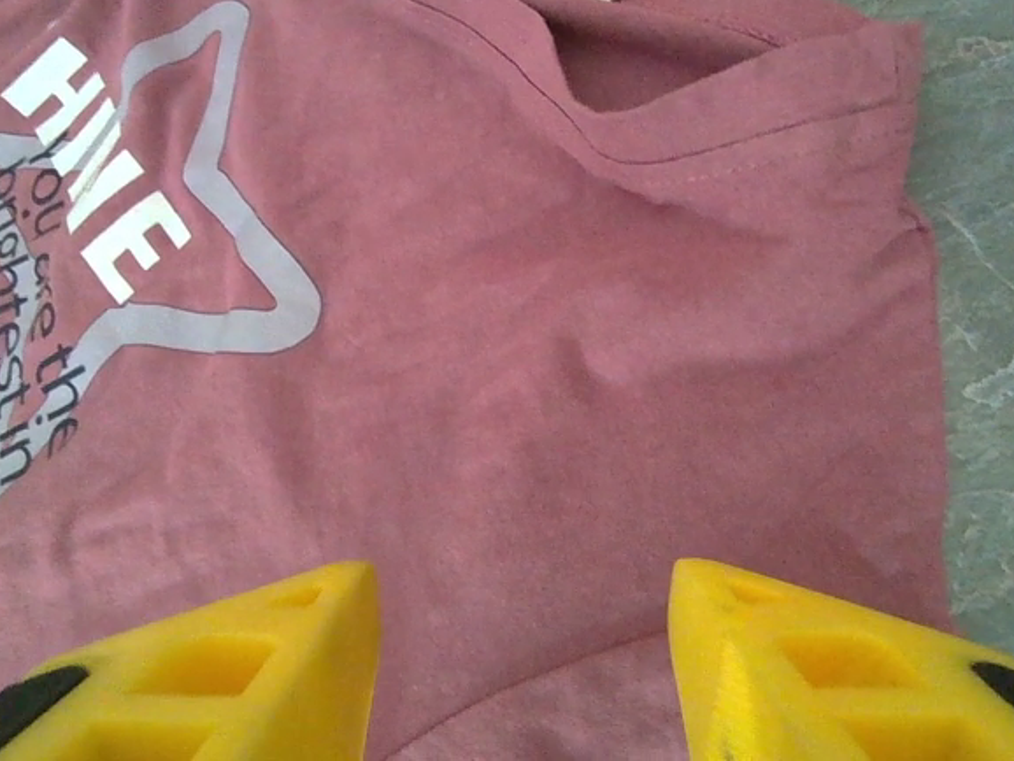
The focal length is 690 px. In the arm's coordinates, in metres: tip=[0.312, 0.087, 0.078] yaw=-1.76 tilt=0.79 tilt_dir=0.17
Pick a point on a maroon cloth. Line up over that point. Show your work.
Maroon cloth: pixel (520, 295)
Going straight down, the gripper lands at: (619, 568)
Offset right in the image ≈ -0.023 m
Offset up in the image ≈ 0.066 m
Image right, in the arm's axes = (cos(yaw), sin(yaw)) = (cos(-1.76), sin(-1.76)) = (-0.188, -0.982)
Image up, in the arm's axes = (-sin(yaw), cos(yaw)) = (0.982, -0.188)
Move = offset right · image right + offset up · image up = -0.023 · (-0.188, -0.982) + 0.066 · (0.982, -0.188) = (0.069, 0.010) m
Goal = tip + move = (0.312, 0.087) + (0.069, 0.010) = (0.381, 0.097) m
Length of the move = √(0.069² + 0.010²) = 0.070 m
Lined up before moving (within 0.02 m)? 0.070 ≥ 0.02, so no
